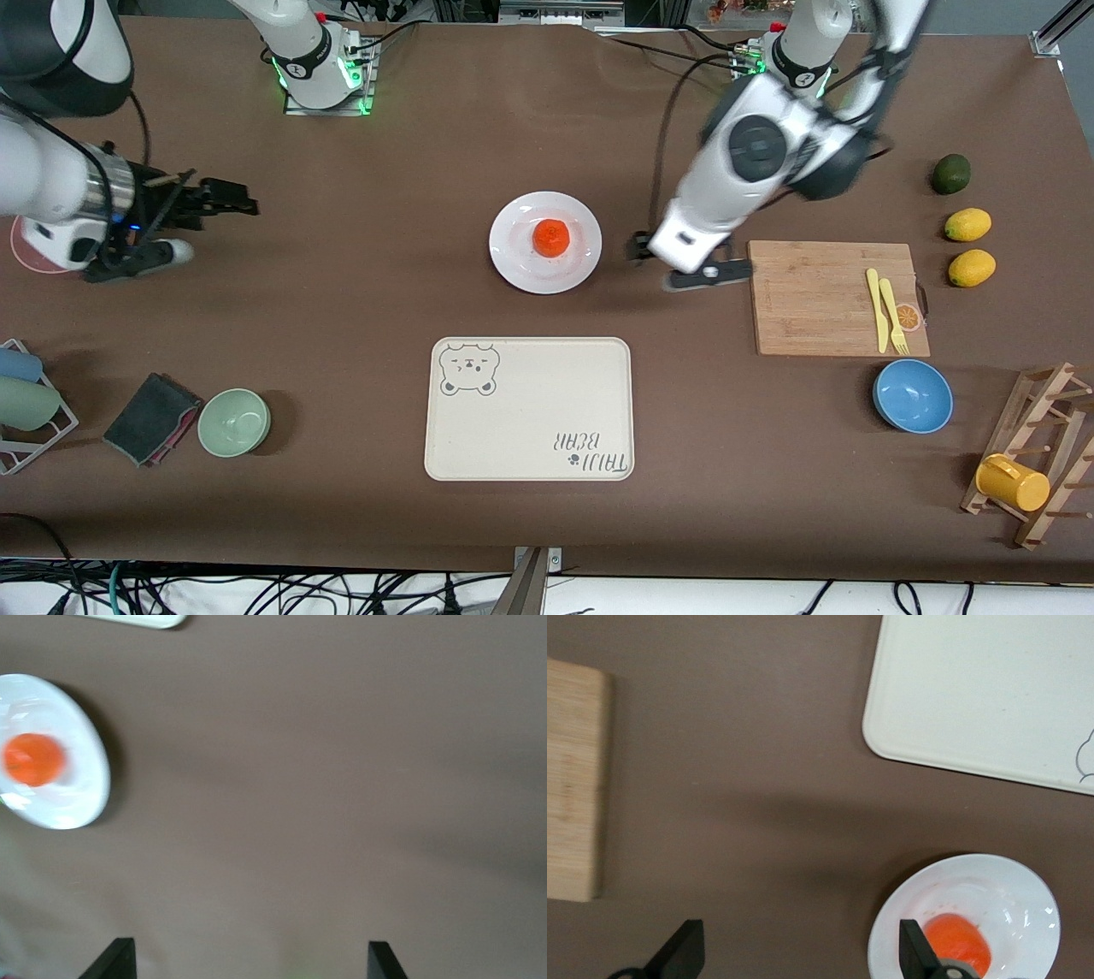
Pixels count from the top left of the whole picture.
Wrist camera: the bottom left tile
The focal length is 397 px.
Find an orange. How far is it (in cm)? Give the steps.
Location: (33, 760)
Endpoints: (34, 733), (34, 786)
Size in the image = 786 − 733 = 53 px
True size ≈ 7.3 cm
Depth = focal length × true size / size in the image = 397 × 7.3 / 53 = 54.7 cm
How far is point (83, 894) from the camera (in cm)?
68.9
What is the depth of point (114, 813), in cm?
59.3
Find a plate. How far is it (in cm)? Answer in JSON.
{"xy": [77, 797], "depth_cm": 58.1}
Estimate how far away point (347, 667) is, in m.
0.420
